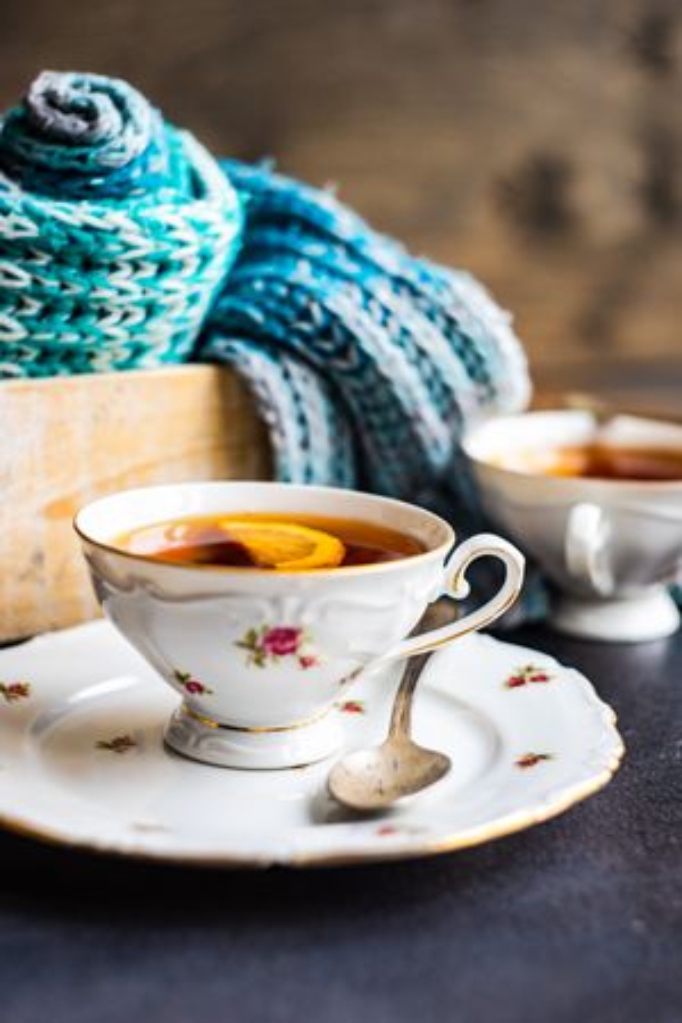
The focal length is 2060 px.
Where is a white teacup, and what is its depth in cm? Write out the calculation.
Pixel: (276, 619)
Endpoints: (117, 624), (512, 601)
Size in the image = √((512 - 117)² + (624 - 601)²) = 396 px
Physical size ≈ 10.2 cm
Depth = focal length × physical size / size in the image = 2060 × 10.2 / 396 = 53.1 cm
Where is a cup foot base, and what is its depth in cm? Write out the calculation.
Pixel: (253, 742)
Endpoints: (164, 737), (337, 746)
Size in the image = √((337 - 164)² + (746 - 737)²) = 173 px
Physical size ≈ 4.6 cm
Depth = focal length × physical size / size in the image = 2060 × 4.6 / 173 = 54.8 cm
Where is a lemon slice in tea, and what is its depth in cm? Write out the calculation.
Pixel: (285, 544)
Endpoints: (221, 528), (344, 555)
Size in the image = √((344 - 221)² + (555 - 528)²) = 126 px
Physical size ≈ 3.4 cm
Depth = focal length × physical size / size in the image = 2060 × 3.4 / 126 = 55.6 cm
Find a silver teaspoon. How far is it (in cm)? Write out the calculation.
Pixel: (389, 758)
Endpoints: (360, 808), (430, 651)
Size in the image = √((430 - 360)² + (808 - 651)²) = 172 px
Physical size ≈ 4.4 cm
Depth = focal length × physical size / size in the image = 2060 × 4.4 / 172 = 52.7 cm
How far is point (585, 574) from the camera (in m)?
0.668
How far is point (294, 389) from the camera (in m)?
0.677
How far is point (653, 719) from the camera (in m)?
0.613
